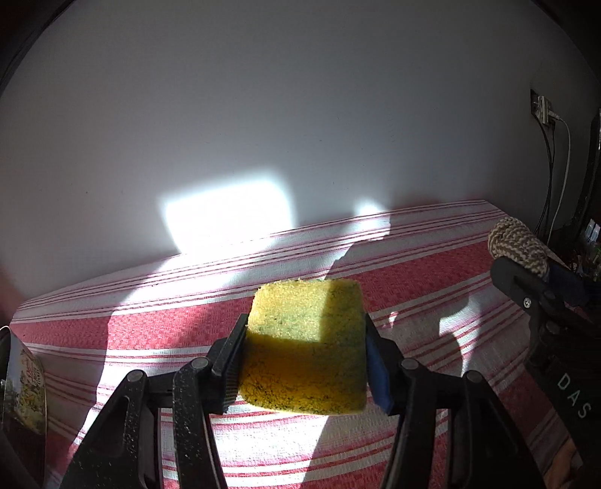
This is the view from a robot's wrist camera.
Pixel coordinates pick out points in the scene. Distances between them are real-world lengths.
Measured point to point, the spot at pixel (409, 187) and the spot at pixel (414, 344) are 259 mm apart.
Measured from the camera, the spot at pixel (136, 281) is 261 mm away.
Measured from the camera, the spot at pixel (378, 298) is 205 mm away.
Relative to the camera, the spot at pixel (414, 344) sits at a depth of 160 mm.
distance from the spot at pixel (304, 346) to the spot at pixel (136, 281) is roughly 286 mm
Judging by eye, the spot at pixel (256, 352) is 94 mm from the camera.
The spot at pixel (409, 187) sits 326 mm from the camera.
